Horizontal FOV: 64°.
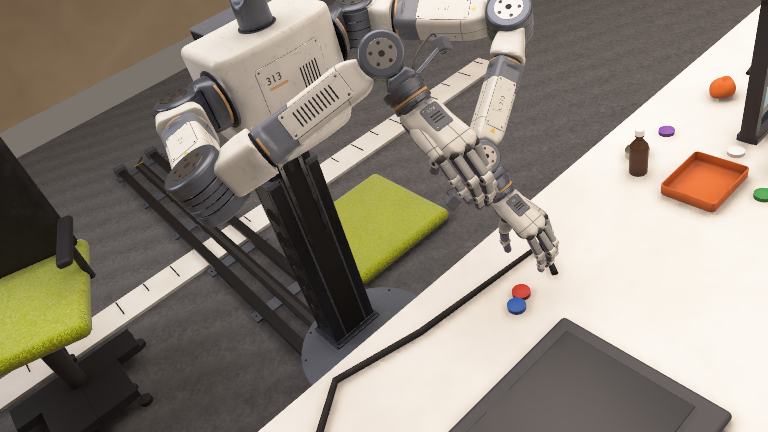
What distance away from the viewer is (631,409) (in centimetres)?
106.4

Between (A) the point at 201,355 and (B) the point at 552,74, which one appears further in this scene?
(B) the point at 552,74

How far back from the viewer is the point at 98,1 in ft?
15.429

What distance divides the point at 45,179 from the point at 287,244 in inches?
112.33

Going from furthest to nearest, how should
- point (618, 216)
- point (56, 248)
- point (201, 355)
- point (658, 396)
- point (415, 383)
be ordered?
point (201, 355) → point (56, 248) → point (618, 216) → point (415, 383) → point (658, 396)

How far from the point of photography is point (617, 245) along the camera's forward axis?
1.381 metres

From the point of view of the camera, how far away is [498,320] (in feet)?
4.264

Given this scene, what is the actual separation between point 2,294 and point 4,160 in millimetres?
482

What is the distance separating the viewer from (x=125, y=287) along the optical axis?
2.871 meters

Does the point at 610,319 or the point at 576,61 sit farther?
the point at 576,61

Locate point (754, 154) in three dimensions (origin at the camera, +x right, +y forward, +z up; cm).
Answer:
(90.1, 150.1, 15.0)

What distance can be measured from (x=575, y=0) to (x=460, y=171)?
3.661 m

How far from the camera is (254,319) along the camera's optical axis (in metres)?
2.505

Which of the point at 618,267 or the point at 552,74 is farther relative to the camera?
the point at 552,74

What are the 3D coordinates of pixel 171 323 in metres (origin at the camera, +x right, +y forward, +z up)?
(-0.901, 2.615, -0.456)

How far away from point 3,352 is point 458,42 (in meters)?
3.080

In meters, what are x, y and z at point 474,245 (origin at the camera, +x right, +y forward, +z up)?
(0.374, 2.550, -0.122)

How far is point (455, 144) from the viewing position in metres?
0.859

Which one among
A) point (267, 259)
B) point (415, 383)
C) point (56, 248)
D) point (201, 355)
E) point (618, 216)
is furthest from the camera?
point (267, 259)

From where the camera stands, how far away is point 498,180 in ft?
3.890

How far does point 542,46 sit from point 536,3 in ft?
2.085

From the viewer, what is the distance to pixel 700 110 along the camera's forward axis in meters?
1.679

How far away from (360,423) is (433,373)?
174 millimetres
